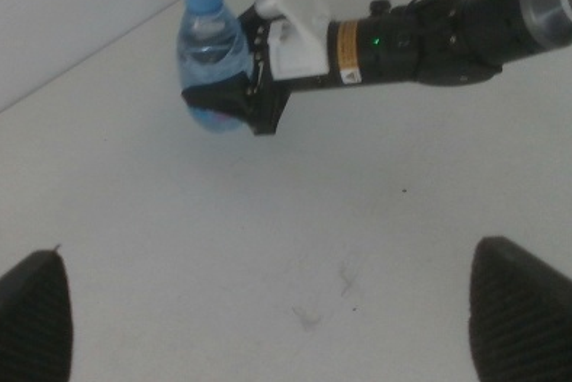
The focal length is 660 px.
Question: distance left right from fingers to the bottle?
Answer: left: 3.1 centimetres

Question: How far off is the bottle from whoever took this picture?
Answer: approx. 53.6 centimetres

